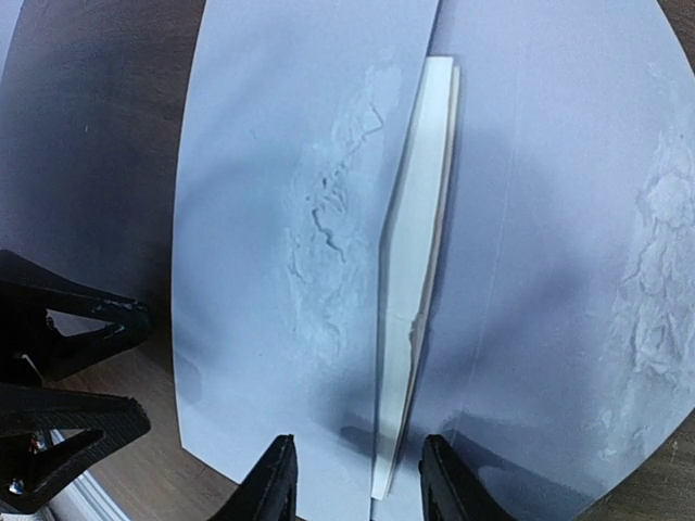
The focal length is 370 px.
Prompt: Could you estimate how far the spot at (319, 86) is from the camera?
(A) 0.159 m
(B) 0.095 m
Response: B

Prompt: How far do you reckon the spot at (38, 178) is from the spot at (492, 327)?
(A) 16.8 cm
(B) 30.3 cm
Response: B

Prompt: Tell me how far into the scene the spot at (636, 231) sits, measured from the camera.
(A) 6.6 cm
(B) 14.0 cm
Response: A

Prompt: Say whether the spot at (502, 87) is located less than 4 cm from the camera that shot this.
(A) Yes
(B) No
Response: B

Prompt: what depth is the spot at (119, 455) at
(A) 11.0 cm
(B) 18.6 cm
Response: B

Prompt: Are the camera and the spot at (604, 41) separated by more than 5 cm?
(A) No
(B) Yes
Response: B

